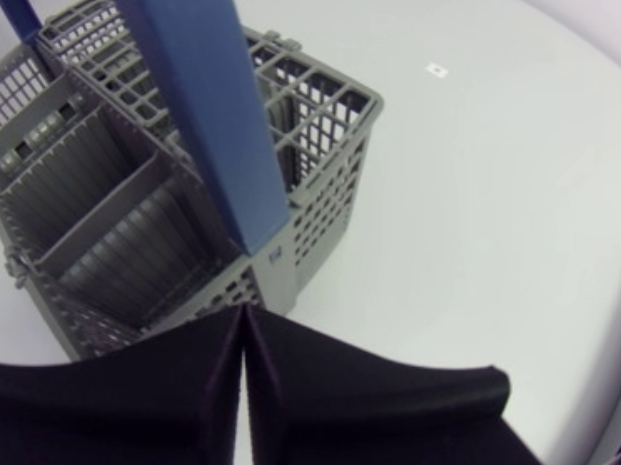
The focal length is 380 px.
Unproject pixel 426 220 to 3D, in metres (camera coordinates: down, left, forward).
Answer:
(-0.007, -0.081, 0.255)

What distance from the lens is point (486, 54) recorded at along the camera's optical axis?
1.106ft

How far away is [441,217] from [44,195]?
248mm

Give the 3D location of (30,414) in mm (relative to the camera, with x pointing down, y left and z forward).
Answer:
(24, 33, 33)

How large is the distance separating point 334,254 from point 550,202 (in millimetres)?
184

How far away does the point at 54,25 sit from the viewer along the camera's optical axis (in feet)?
0.57

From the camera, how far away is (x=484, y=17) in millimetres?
370

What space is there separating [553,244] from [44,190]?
0.34m

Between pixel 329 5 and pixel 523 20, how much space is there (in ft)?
0.84

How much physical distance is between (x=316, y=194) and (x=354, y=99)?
0.04 meters

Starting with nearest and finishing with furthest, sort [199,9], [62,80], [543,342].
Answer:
[199,9] < [62,80] < [543,342]

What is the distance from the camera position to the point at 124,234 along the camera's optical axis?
156mm

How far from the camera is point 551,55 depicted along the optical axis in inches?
13.62

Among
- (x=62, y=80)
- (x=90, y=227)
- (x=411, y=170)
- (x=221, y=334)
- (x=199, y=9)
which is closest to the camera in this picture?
(x=199, y=9)

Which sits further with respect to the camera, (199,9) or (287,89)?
(287,89)

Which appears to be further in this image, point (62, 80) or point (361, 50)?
point (361, 50)

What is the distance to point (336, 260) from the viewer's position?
24.3cm

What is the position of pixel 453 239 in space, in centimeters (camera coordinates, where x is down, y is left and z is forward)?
(0.5, -9.9, 24.9)

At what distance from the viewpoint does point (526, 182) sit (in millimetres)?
270

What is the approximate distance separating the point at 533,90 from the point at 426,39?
0.404 ft

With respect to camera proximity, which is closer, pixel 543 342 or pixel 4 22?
pixel 543 342

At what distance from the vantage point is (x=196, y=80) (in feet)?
0.20

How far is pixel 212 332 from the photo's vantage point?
74mm
